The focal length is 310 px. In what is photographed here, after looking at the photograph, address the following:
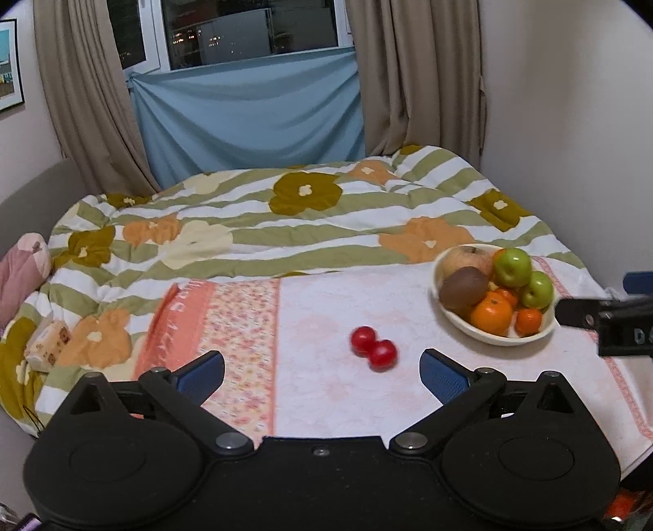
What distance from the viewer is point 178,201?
114.3 centimetres

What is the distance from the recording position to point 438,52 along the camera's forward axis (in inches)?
39.71

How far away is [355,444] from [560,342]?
40.6cm

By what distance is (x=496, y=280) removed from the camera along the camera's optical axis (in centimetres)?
35.2

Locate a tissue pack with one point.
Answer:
(47, 343)

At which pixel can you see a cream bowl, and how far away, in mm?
[496, 338], 296 mm

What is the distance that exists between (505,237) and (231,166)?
130.4 cm

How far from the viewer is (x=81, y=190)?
44.93 inches

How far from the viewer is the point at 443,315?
1.237 ft

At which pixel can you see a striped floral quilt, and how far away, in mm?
[286,221], 925 mm

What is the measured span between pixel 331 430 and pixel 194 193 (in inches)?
46.57

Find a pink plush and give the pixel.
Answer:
(23, 270)

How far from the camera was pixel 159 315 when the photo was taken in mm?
390

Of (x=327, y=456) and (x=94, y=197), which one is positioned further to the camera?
(x=94, y=197)

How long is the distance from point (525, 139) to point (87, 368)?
168.4 cm

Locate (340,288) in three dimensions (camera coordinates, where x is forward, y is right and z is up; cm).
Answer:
(43.7, 2.7, -0.5)

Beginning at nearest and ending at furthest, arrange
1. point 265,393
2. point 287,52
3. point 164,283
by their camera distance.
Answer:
point 265,393 → point 164,283 → point 287,52

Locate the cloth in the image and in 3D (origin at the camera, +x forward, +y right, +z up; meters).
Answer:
(327, 392), at (0.313, 0.006, -0.116)

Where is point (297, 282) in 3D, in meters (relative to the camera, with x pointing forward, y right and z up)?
(0.454, -0.036, 0.004)

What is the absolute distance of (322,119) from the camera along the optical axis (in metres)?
1.366

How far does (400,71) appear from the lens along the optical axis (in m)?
0.998

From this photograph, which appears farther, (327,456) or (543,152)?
(543,152)
